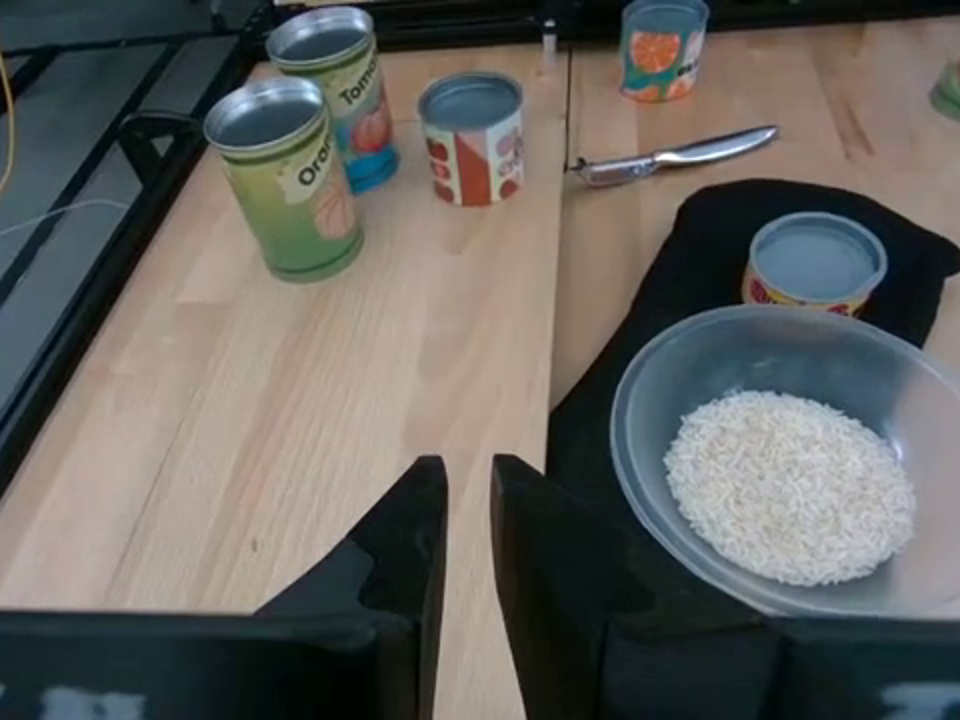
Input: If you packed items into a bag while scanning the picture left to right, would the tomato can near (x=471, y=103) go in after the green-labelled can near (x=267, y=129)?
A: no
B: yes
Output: B
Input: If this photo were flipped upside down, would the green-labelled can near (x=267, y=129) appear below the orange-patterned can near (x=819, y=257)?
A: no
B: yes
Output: B
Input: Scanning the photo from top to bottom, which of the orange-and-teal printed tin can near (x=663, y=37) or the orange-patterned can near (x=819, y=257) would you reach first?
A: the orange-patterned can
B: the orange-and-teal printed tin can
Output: B
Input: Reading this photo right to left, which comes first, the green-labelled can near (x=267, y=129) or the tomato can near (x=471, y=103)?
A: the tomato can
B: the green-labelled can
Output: A
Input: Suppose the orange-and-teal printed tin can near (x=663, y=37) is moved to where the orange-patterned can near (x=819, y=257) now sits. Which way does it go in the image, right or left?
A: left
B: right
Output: B
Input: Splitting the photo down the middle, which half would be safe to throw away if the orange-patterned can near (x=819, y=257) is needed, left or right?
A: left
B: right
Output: A
